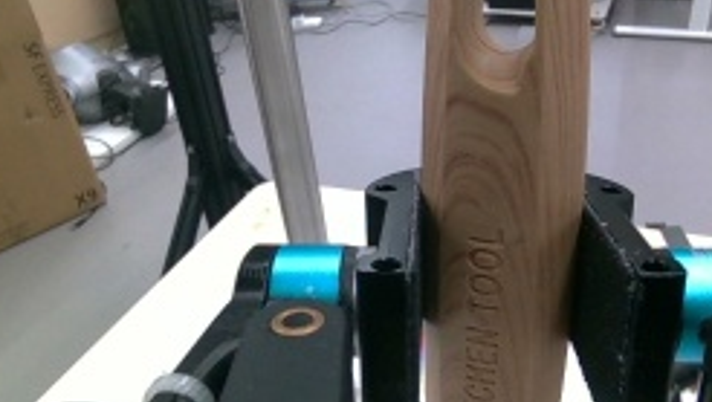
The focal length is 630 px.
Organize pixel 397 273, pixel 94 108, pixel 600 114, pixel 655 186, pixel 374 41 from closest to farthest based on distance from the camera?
pixel 397 273 < pixel 655 186 < pixel 600 114 < pixel 94 108 < pixel 374 41

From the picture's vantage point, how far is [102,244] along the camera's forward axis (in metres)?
1.776

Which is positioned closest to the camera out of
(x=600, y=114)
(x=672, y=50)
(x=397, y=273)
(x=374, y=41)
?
(x=397, y=273)

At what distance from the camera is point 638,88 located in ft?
7.630

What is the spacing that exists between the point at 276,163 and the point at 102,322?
1.380m

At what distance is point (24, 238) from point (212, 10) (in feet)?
6.407

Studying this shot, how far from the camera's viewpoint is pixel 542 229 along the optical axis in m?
0.088

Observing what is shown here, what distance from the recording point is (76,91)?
7.421ft

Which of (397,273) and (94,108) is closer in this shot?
(397,273)

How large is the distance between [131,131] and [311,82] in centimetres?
73.5

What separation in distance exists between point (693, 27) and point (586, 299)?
10.409 feet

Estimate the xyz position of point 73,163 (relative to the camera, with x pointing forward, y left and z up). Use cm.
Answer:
(184.1, 77.6, 10.6)

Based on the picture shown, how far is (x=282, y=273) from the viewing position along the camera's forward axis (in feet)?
0.277

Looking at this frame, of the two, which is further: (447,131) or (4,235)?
(4,235)

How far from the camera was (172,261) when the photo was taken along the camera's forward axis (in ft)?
4.716

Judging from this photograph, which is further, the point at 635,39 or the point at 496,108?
the point at 635,39

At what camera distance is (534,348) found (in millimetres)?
94

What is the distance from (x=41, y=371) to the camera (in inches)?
54.47

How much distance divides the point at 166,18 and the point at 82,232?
813 mm

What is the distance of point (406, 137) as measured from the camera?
214.5 centimetres

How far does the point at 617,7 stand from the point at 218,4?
2.141 meters

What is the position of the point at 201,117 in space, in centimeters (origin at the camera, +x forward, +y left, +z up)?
(137.0, 32.2, 17.8)

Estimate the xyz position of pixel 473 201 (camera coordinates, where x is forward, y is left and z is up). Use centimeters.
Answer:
(8.9, -1.7, 0.0)
